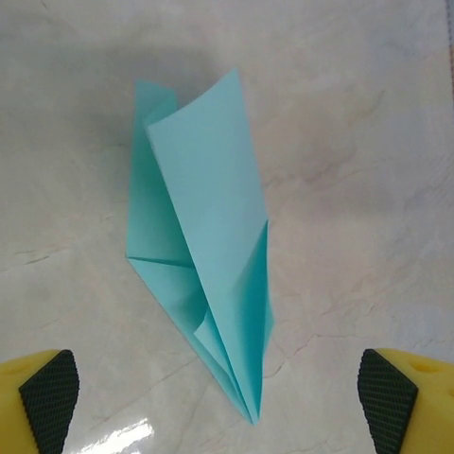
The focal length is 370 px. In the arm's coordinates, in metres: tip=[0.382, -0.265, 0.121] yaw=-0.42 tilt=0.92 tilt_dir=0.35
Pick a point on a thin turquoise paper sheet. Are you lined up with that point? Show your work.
Thin turquoise paper sheet: pixel (197, 234)
Going straight down, the gripper lands at: (69, 331)
Offset right in the image ≈ 0.042 m
Offset up in the image ≈ 0.043 m
Image right, in the arm's axes = (cos(yaw), sin(yaw)) = (cos(-0.42), sin(-0.42)) = (0.913, -0.408)
Image up, in the arm's axes = (-sin(yaw), cos(yaw)) = (0.408, 0.913)
Move = offset right × image right + offset up × image up = 0.042 × (0.913, -0.408) + 0.043 × (0.408, 0.913) = (0.056, 0.022) m
Target = tip + move = (0.382, -0.265) + (0.056, 0.022) = (0.438, -0.243) m
Length of the move = √(0.056² + 0.022²) = 0.060 m
Lined up (within 0.02 m)? 0.060 ≥ 0.02, so no
